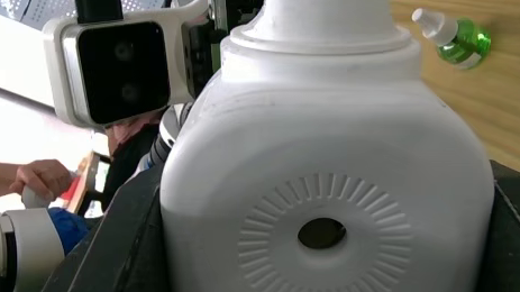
**How big is the spare green bottle along its longest side?
A) 6 inches
B) 3 inches**
B) 3 inches

